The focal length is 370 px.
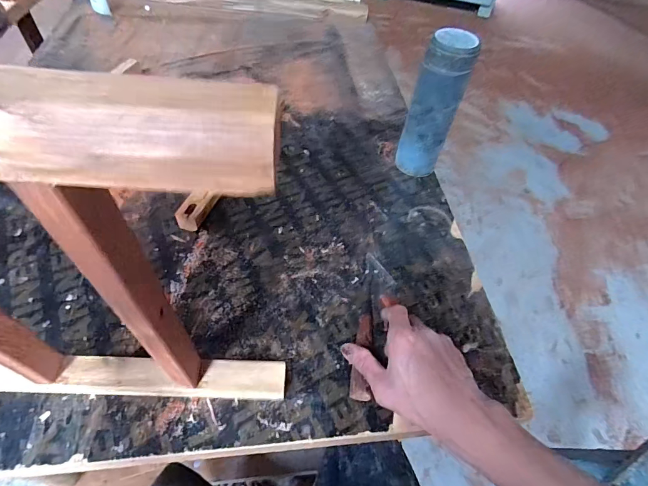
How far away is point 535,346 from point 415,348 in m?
1.053

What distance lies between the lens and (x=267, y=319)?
1.486ft

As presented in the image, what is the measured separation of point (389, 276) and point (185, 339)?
0.264 metres

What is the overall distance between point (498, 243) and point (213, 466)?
45.81 inches

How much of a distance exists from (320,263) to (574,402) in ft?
3.457

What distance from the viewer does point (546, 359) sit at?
116.7 cm

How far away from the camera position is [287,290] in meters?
0.480

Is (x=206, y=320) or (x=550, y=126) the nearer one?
(x=206, y=320)

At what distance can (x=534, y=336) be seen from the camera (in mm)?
1215

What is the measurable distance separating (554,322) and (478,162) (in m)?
0.790

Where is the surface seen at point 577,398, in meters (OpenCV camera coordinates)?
(0.758, 0.465, 1.111)

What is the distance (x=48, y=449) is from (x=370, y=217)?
462 mm

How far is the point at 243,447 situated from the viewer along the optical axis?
36.9 cm

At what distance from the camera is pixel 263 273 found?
0.492 meters

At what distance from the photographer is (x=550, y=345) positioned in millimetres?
1195

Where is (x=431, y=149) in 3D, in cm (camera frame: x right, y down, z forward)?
(16.6, -14.4, 57.5)

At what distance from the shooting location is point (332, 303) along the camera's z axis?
47.3cm

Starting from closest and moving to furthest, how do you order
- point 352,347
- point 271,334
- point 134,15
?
point 352,347
point 271,334
point 134,15

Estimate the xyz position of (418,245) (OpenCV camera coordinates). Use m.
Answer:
(0.137, 0.003, 0.539)

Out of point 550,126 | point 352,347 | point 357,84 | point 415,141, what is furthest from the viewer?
point 550,126

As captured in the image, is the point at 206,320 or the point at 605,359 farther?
the point at 605,359

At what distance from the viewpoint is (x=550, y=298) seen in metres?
1.304
